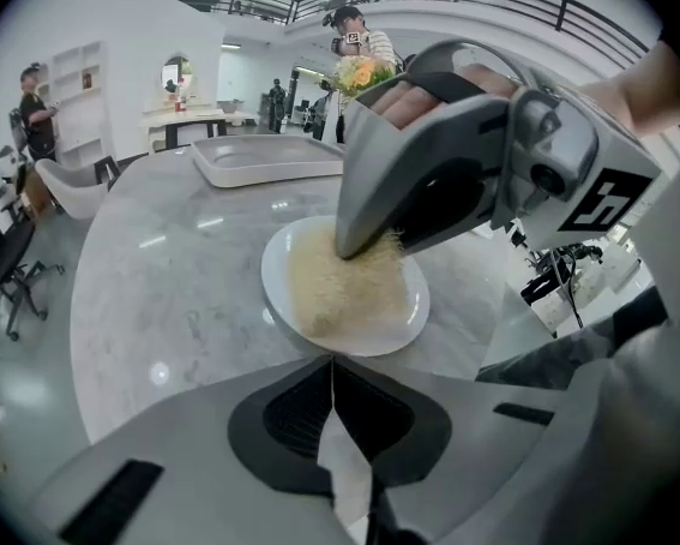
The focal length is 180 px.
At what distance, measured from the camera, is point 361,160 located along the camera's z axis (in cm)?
8.4

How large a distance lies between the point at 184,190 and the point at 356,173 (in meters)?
0.243

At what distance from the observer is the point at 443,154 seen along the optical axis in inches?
2.63

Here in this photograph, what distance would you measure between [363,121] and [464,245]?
0.305m

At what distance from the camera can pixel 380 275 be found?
0.115 m

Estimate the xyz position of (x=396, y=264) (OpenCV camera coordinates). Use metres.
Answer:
(0.036, -0.005, 0.114)

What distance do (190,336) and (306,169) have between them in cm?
28.1

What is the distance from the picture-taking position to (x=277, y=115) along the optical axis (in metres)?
3.182

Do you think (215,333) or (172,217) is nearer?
(215,333)

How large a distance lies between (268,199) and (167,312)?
6.74 inches

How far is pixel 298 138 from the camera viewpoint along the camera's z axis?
1.331 feet

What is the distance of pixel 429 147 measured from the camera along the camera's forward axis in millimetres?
64

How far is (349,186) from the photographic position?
0.312 feet

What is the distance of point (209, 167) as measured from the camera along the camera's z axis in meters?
0.184

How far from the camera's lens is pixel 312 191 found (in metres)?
0.258

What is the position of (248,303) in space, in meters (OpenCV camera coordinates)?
(-0.063, 0.021, 0.115)

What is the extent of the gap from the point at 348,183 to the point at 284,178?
205 millimetres

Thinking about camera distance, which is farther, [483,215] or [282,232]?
[282,232]

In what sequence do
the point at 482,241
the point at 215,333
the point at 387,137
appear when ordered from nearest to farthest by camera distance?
the point at 387,137 < the point at 215,333 < the point at 482,241

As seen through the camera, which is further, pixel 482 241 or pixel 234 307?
pixel 482 241

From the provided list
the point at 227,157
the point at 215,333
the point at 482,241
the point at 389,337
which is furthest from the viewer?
the point at 482,241

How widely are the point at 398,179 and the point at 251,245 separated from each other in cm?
13.1

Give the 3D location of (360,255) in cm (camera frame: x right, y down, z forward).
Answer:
(1.3, -1.1, 11.9)
